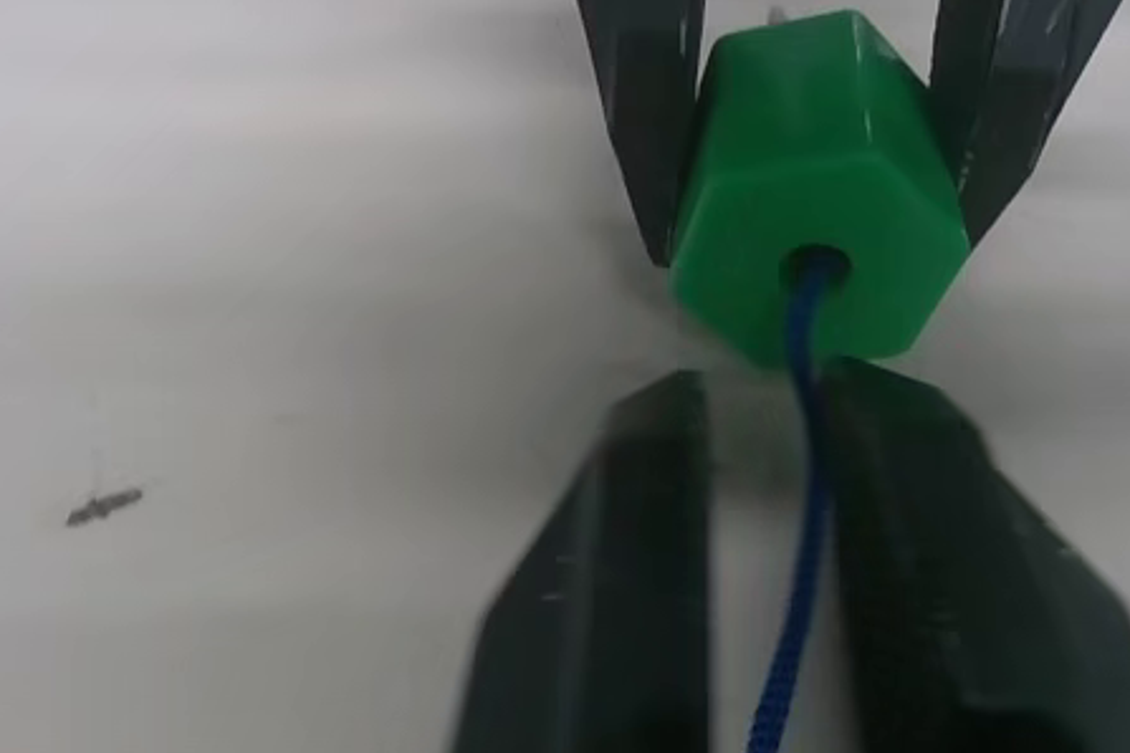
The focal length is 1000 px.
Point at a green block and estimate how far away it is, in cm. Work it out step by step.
Position in the image: (815, 155)
Opposite edges: (687, 199), (952, 178)
Apparent size = sqrt((952 - 687)^2 + (199 - 178)^2) = 266 px
Physical size ≈ 2.7 cm
Depth = focal length * physical size / apparent size = 1000 * 2.7 / 266 = 10.2 cm
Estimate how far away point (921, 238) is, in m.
0.097
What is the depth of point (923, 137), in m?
0.103
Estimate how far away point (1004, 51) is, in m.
0.099
